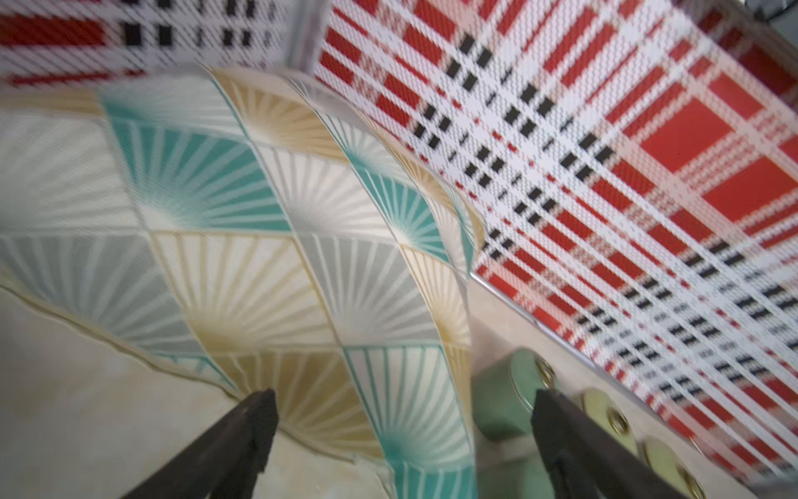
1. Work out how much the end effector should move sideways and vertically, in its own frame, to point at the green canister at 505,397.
11.4cm right / 19.4cm down.
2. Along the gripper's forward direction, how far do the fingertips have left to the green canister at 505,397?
~14.5cm.
